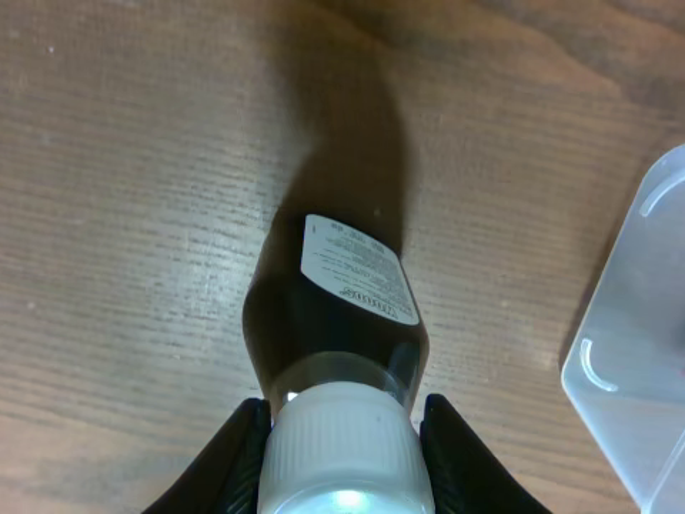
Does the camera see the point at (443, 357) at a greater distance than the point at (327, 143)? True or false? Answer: true
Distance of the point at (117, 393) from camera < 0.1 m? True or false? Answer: false
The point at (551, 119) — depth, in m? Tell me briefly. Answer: Seen from the camera, the point at (551, 119) lies at a depth of 0.160 m.
